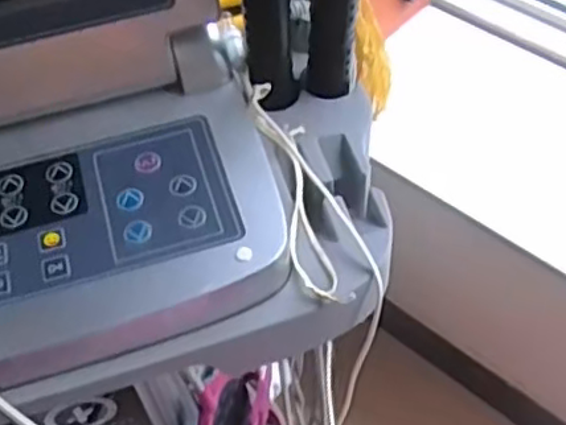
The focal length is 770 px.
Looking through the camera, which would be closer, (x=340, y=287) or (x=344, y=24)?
(x=340, y=287)

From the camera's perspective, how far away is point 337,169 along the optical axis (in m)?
0.487

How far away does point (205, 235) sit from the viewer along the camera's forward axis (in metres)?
0.420

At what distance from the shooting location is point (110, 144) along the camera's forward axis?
46.4cm

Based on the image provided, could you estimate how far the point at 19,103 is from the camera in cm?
46.2

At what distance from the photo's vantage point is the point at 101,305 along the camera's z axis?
15.88 inches

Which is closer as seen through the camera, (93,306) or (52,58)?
(93,306)

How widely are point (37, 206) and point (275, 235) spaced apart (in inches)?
5.48

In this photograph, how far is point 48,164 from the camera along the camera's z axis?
0.458 metres

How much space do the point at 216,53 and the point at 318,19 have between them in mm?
67

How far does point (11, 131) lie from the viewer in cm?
47.1

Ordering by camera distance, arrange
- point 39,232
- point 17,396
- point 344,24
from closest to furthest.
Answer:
1. point 17,396
2. point 39,232
3. point 344,24

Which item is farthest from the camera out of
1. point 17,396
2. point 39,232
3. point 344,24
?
point 344,24

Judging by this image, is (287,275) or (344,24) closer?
(287,275)

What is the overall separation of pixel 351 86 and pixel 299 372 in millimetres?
415

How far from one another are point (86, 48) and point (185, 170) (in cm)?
9.4

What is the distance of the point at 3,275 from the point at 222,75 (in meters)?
0.181

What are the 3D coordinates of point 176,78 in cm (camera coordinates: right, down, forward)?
(-6.6, -8.3, 47.7)

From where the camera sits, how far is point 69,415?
62.0 cm

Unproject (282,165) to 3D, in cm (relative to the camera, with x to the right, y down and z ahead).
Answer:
(0.0, -2.9, 47.5)

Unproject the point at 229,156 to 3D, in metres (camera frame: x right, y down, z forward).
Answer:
(-0.031, -0.033, 0.450)

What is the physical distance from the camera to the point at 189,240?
0.419 meters

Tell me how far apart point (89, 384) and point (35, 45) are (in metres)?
0.198
